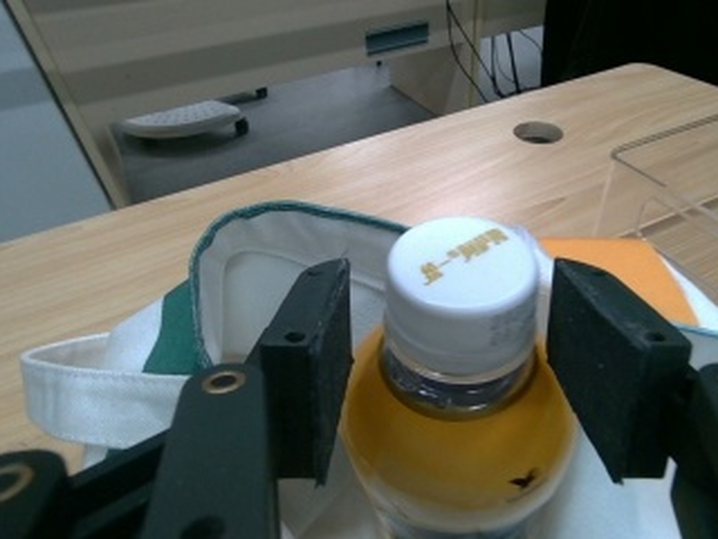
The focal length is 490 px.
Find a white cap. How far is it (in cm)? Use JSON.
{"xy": [461, 266], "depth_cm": 7.7}
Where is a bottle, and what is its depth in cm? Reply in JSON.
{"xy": [461, 427], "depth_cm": 8.6}
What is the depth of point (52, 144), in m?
1.164
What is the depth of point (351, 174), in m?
0.446
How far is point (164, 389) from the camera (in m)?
0.146
